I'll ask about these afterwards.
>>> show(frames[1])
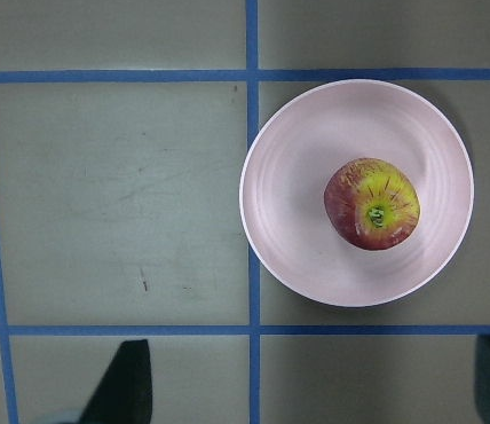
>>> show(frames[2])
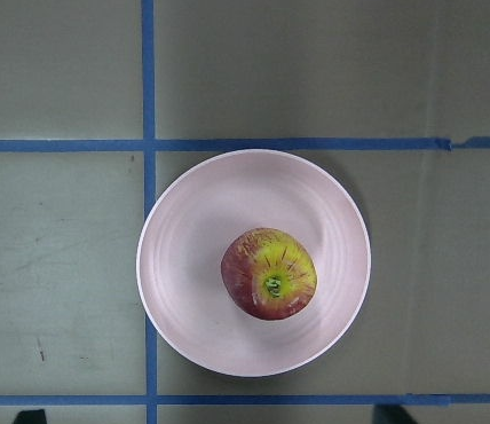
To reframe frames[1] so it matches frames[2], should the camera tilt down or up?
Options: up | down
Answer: up
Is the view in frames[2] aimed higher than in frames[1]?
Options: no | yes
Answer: yes
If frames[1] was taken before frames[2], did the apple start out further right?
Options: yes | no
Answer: yes
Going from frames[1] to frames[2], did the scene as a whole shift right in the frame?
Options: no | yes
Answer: no
